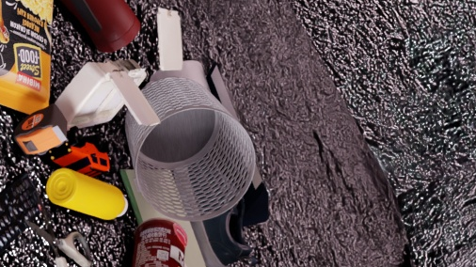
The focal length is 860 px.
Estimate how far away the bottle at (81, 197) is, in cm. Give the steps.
Opposite edges: (47, 181), (127, 209)
Physical span ≈ 10.3 cm
Apparent span = sqrt((127 - 47)^2 + (209 - 181)^2) = 85 px
Depth = focal length * physical span / apparent span = 860 * 10.3 / 85 = 104.2 cm
